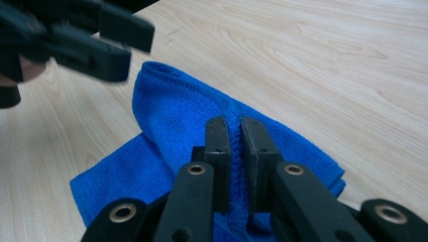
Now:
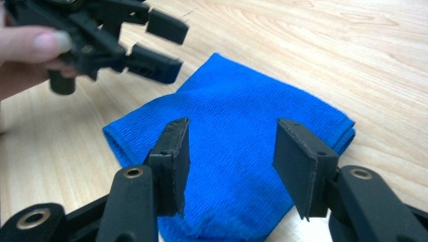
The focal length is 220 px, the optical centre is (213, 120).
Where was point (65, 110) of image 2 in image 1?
[33, 137]
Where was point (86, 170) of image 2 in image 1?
[46, 215]
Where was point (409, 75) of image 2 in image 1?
[398, 117]
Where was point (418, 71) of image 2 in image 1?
[407, 112]
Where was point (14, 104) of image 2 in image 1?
out of view
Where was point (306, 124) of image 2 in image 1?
hidden
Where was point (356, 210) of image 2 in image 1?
on the gripper
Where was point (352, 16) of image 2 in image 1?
[341, 45]
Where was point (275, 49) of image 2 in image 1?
[260, 79]
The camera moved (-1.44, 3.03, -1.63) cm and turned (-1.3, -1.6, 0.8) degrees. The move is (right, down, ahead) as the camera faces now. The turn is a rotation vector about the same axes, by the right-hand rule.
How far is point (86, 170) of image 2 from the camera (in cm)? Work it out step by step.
Match in image 1: (46, 215)
Lens distortion: small
With the camera's turn undone = (46, 215) rotated by (1.3, 1.6, -0.8) degrees = (58, 209)
Disparity in y = 209 − 170 = 39 px
Pixels from centre = 209 − 120 = 89 px
Depth = (focal length × move down − pixels from centre × move ahead) / disparity = (220 × 3.03 − 89 × (-1.63)) / 39 = (666.6 − (-145.07)) / 39 = 811.67 / 39 = 20.8 cm
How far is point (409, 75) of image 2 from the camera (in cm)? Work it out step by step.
Match in image 1: (398, 117)
Lens distortion: small
With the camera's turn undone = (398, 117) rotated by (1.3, 1.6, -0.8) degrees = (409, 109)
Disparity in y = 109 − 75 = 34 px
Pixels from centre = 109 − 120 = -11 px
Depth = (focal length × move down − pixels from centre × move ahead) / disparity = (220 × 3.03 − (-11) × (-1.63)) / 34 = (666.6 − 17.93) / 34 = 648.67 / 34 = 19.1 cm
